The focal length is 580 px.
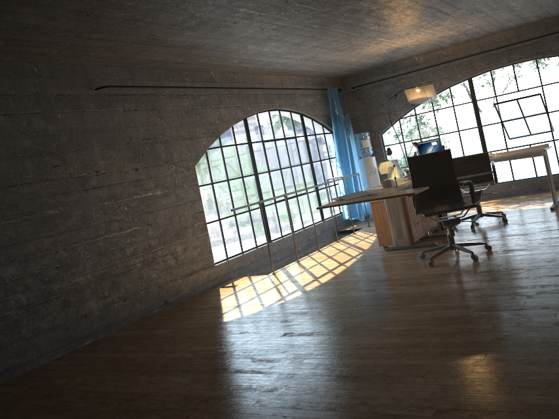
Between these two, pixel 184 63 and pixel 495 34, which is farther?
pixel 495 34

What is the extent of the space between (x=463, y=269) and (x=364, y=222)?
178 inches

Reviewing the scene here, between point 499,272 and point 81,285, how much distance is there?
356 centimetres

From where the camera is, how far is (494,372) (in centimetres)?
286

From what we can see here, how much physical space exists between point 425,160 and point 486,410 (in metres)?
3.50

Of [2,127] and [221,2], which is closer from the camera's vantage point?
[221,2]

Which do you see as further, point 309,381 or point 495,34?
point 495,34

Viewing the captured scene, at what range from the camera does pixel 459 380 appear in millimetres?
2845

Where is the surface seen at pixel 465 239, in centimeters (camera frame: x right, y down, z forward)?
(201, 33, 628)

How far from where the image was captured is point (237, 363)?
382cm

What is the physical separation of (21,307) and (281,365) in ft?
7.78

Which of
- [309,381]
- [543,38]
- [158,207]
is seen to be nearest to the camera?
[309,381]

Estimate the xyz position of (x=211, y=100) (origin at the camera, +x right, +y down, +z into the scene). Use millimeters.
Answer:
(-845, -1344, 7050)

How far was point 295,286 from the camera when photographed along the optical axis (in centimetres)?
575

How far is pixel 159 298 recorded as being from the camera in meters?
5.97

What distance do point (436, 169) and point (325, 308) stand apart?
194cm

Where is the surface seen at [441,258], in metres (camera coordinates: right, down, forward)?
(1.55, 0.47, 5.59)

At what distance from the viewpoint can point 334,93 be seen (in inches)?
377

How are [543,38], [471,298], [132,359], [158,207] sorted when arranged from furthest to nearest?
[543,38] → [158,207] → [132,359] → [471,298]

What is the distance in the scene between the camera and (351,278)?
5573mm

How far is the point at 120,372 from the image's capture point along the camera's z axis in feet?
13.6

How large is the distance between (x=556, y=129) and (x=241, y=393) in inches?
752

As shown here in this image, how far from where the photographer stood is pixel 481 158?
6.79 meters
